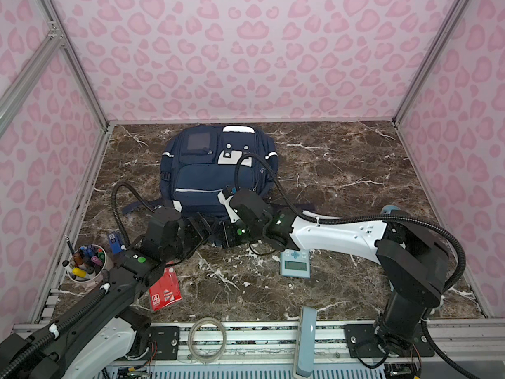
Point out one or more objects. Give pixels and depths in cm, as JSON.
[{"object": "coiled white cable", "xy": [211, 320], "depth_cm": 76.7}, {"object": "grey-blue bar on rail", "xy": [309, 314], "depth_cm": 75.6}, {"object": "pink pen cup", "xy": [83, 259], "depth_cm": 74.4}, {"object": "aluminium base rail", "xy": [246, 341], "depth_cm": 75.8}]
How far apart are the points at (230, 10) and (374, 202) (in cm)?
75.4
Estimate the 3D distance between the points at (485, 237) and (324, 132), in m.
0.577
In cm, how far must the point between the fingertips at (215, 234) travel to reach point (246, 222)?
18.4
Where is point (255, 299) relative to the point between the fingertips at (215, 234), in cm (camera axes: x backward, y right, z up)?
2.7, 10.6, -16.4
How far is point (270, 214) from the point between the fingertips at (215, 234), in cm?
22.7
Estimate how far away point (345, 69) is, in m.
1.101
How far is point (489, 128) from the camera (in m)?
0.841
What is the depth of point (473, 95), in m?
0.898
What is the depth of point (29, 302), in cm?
83.6
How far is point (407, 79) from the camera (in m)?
1.129
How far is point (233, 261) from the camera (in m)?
0.880
